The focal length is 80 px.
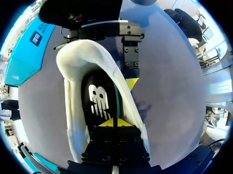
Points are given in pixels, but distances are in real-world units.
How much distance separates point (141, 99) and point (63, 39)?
0.983 ft

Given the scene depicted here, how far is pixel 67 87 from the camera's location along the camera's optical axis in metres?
0.072

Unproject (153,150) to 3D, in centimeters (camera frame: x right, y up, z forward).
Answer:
(10.5, -16.9, 14.2)

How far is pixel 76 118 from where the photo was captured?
80 mm

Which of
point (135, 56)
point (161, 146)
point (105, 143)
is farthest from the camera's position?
point (161, 146)

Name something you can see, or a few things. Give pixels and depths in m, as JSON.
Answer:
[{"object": "black insole", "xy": [99, 103], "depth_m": 0.109}]

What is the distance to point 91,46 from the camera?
4.7 centimetres

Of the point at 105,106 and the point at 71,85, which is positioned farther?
the point at 105,106

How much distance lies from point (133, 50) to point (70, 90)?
0.091 metres

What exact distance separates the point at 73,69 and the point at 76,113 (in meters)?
0.054

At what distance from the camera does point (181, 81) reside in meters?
0.163

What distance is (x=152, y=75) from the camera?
0.535ft

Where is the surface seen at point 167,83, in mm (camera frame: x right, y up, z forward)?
(131, 13, 162)

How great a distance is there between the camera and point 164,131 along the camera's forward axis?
0.149m

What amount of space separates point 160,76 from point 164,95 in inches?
1.86

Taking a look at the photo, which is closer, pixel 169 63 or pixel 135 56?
pixel 135 56

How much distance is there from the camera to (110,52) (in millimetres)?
169

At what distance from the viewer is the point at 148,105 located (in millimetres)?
156
